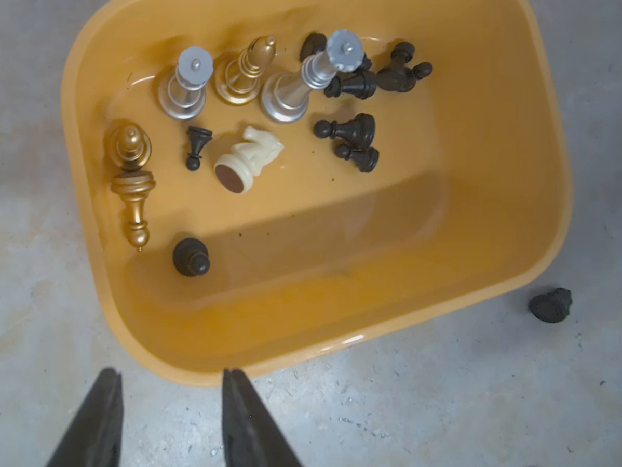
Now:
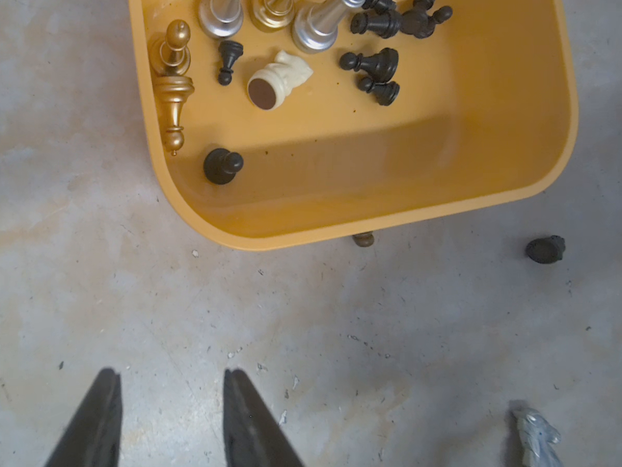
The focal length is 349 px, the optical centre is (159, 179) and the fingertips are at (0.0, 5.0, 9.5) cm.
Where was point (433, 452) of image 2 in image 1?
out of view
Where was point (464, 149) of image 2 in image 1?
[455, 211]
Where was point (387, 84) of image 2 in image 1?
[366, 151]
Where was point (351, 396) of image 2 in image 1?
out of view
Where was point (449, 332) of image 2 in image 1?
[449, 403]
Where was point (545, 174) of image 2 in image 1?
[543, 254]
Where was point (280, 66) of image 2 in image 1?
[247, 147]
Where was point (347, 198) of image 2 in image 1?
[330, 277]
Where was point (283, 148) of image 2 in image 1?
[258, 228]
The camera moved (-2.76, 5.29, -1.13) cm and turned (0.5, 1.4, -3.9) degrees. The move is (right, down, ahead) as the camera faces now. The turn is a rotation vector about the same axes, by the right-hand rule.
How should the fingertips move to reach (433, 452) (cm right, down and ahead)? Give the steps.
In image 1: out of view, so can't triangulate
Depth by eye: about 23.5 cm
Right of the camera: about 18.6 cm
Down from the camera: about 17.3 cm
Offset = (right, down, depth) - fingertips = (18.6, 17.3, 23.5) - (0.0, 5.0, 9.5) = (18.6, 12.3, 14.0) cm
Between the fingers? no
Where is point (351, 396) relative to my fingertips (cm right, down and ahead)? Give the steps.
In image 1: out of view, so can't triangulate
Depth by eye: about 22.7 cm
Right of the camera: about 12.5 cm
Down from the camera: about 13.2 cm
Offset = (right, down, depth) - fingertips = (12.5, 13.2, 22.7) - (0.0, 5.0, 9.5) = (12.5, 8.2, 13.2) cm
Between the fingers? no
